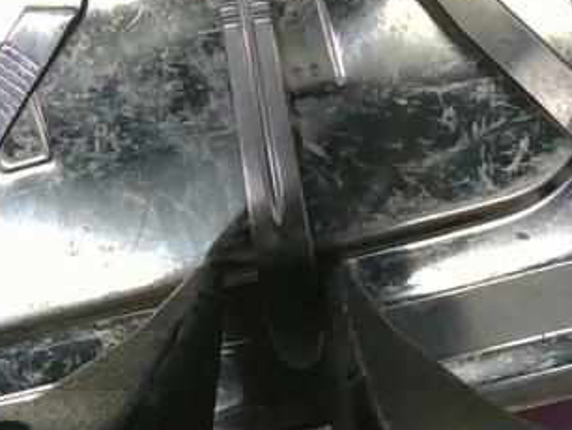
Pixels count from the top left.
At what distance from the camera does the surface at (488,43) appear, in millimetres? About 134 mm.
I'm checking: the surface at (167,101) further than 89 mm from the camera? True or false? True
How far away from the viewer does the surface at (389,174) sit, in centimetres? About 14.3 cm.
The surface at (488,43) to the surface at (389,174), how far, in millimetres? approx 31 mm
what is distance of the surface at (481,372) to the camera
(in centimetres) It's 15.0 cm away.
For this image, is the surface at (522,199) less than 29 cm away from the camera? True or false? True
